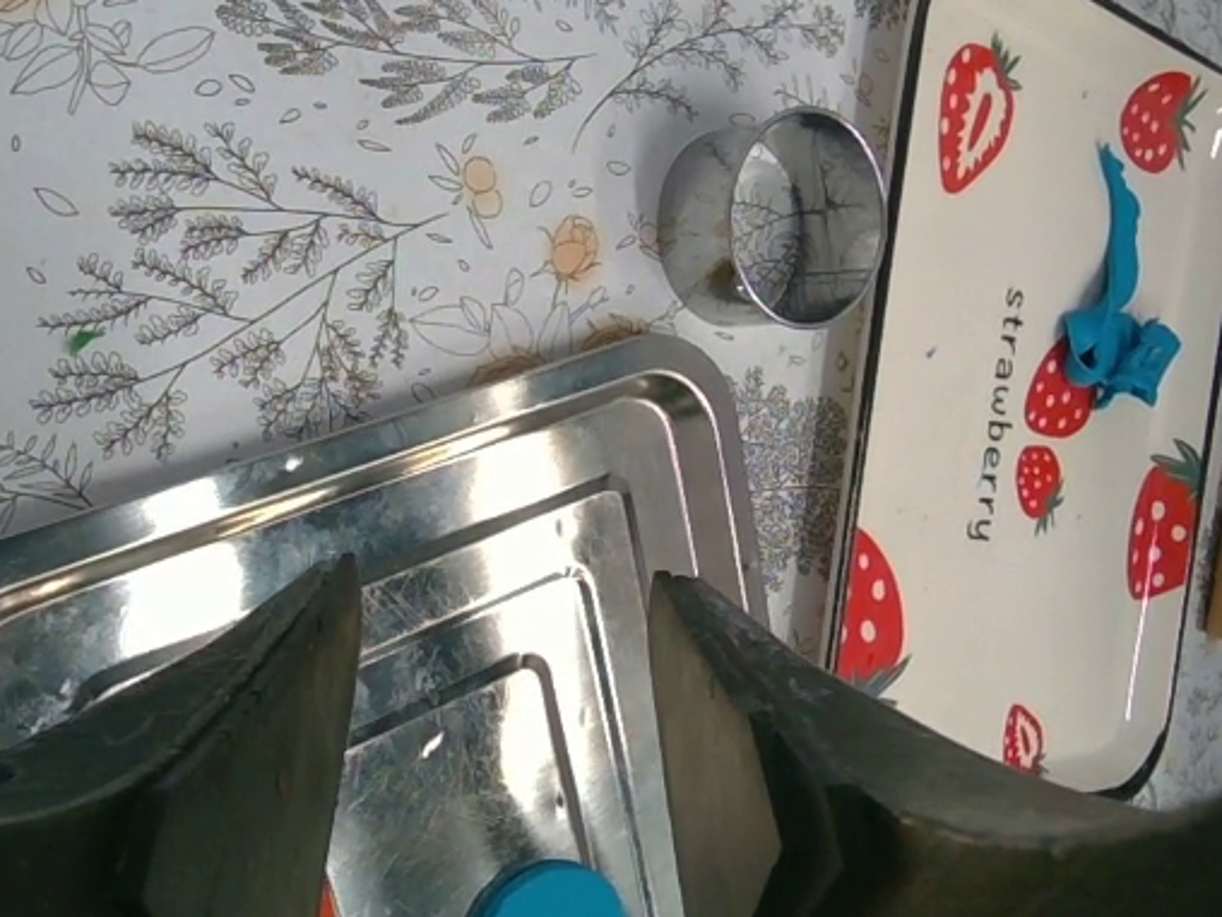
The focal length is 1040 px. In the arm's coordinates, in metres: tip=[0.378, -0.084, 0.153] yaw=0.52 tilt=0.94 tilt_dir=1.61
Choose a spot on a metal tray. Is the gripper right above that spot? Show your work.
Metal tray: at (547, 487)
Spot straight below the gripper: (229, 509)
Offset right in the picture ≈ 0.103 m
Offset up in the picture ≈ 0.001 m
Picture right, in the arm's axes = (cos(yaw), sin(yaw)) = (cos(0.52), sin(0.52)) = (0.868, 0.497)
Picture up, in the arm's axes = (-sin(yaw), cos(yaw)) = (-0.497, 0.868)
Move = offset right × picture right + offset up × picture up = 0.103 × (0.868, 0.497) + 0.001 × (-0.497, 0.868) = (0.089, 0.052) m
Target = tip + move = (0.378, -0.084) + (0.089, 0.052) = (0.467, -0.032) m
Length of the move = √(0.089² + 0.052²) = 0.103 m
Lined up (within 0.02 m)? 0.103 ≥ 0.02, so no
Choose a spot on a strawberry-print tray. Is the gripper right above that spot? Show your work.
Strawberry-print tray: at (1021, 518)
Spot straight below the gripper: (229, 509)
Offset right in the picture ≈ 0.354 m
Offset up in the picture ≈ -0.024 m
Picture right, in the arm's axes = (cos(yaw), sin(yaw)) = (cos(0.52), sin(0.52)) = (0.868, 0.497)
Picture up, in the arm's axes = (-sin(yaw), cos(yaw)) = (-0.497, 0.868)
Move = offset right × picture right + offset up × picture up = 0.354 × (0.868, 0.497) + (-0.024) × (-0.497, 0.868) = (0.319, 0.155) m
Target = tip + move = (0.378, -0.084) + (0.319, 0.155) = (0.697, 0.071) m
Length of the move = √(0.319² + 0.155²) = 0.355 m
Lined up (within 0.02 m)? 0.355 ≥ 0.02, so no
